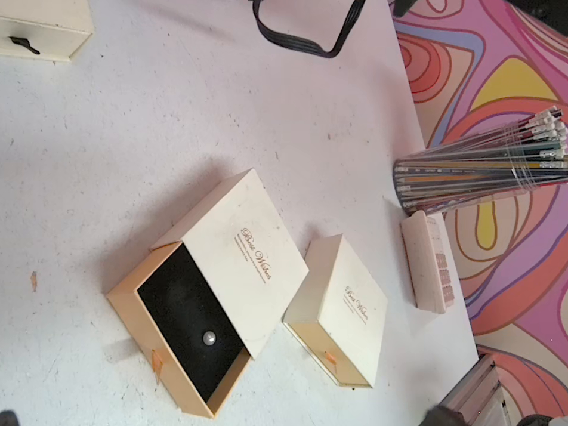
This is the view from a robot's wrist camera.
- the cream drawer-style jewelry box at [235, 252] depth: 0.270 meters.
- viewer distance to the point at [125, 155]: 0.253 meters.
- range the cream drawer-style jewelry box at [235, 252] to the point at [216, 223]: 0.023 meters.
